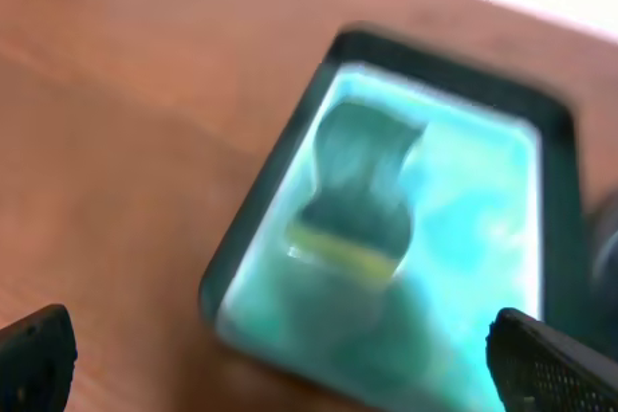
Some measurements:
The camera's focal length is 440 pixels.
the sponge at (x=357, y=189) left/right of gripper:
Right.
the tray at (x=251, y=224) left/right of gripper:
Left.
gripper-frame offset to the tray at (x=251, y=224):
0.018 m left / 0.068 m down / 0.150 m forward.
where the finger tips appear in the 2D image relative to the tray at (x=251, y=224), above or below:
Below.
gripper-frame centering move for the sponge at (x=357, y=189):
0.045 m right / 0.050 m down.
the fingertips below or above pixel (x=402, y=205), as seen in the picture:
Below.
